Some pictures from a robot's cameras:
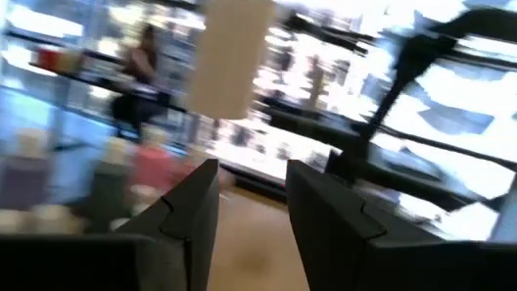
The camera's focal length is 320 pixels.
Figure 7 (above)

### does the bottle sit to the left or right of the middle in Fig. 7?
left

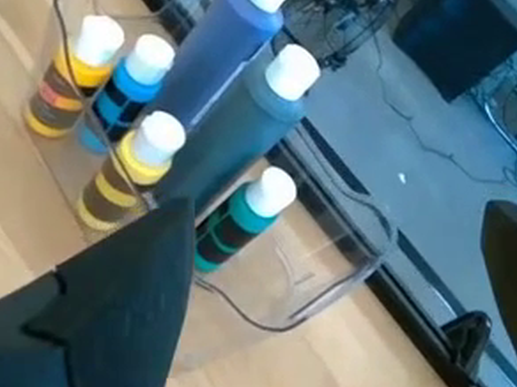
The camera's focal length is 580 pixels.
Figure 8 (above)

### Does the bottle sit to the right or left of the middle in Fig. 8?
left

